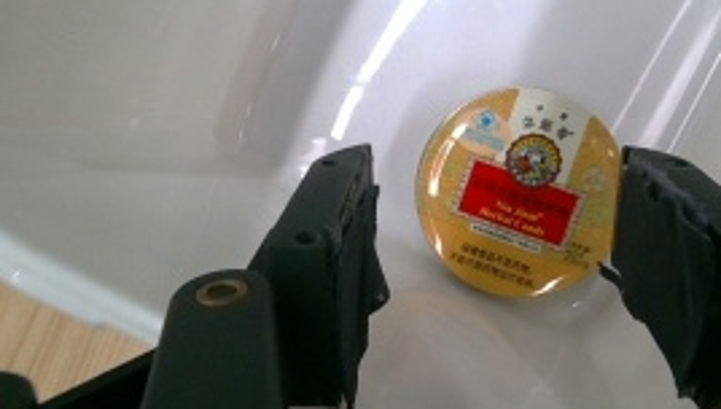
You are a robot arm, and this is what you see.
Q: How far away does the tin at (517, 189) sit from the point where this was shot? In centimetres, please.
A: Somewhere near 18.9 centimetres.
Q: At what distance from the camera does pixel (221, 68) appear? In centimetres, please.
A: That's 22.2 centimetres.
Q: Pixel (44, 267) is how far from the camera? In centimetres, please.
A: Roughly 10.9 centimetres.
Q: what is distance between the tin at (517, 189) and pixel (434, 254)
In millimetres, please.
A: Close to 45 millimetres.
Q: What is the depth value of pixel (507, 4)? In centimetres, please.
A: 20.5 centimetres or so.
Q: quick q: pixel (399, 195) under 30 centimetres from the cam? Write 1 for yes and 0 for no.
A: 1
